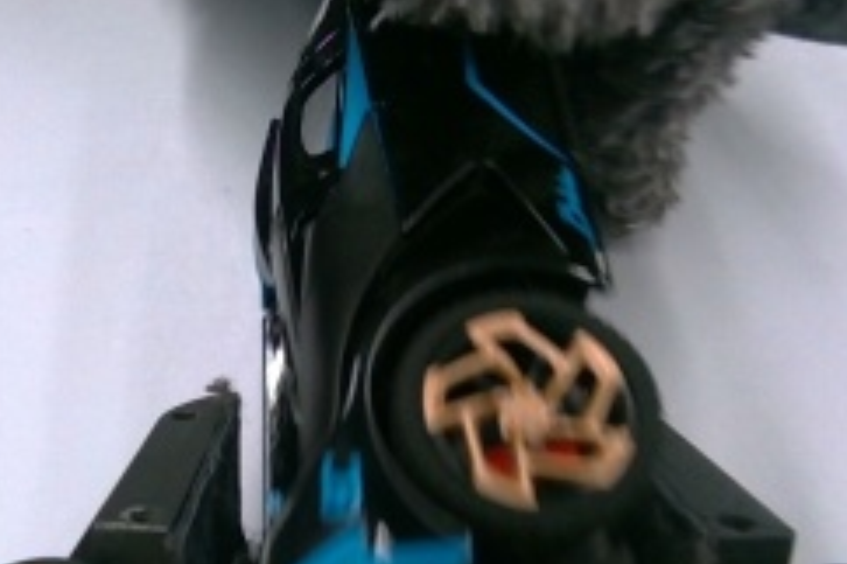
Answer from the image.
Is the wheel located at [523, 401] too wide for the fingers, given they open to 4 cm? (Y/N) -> N.
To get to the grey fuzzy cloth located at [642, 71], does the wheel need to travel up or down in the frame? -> Up.
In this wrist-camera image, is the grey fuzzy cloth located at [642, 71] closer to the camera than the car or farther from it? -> Farther.
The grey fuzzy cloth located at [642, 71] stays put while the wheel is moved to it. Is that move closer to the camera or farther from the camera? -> Farther.
